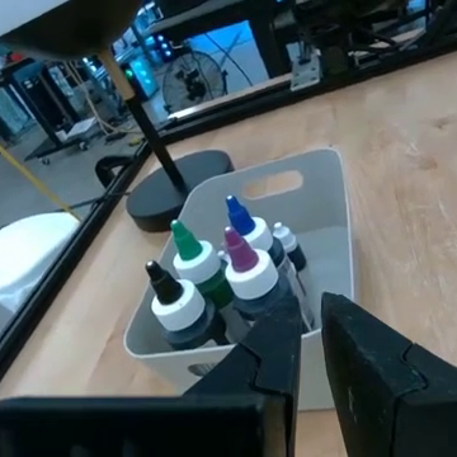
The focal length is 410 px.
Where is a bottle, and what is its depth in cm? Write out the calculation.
Pixel: (193, 324)
Endpoints: (156, 317), (203, 296)
Apparent size = √((203 − 156)² + (317 − 296)²) = 51 px
Real size ≈ 2.8 cm
Depth = focal length × real size / apparent size = 410 × 2.8 / 51 = 22.5 cm
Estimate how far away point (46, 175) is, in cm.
407.6
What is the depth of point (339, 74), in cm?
68.4
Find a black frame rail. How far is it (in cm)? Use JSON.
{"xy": [227, 112], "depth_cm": 74.3}
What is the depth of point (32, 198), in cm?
365.5
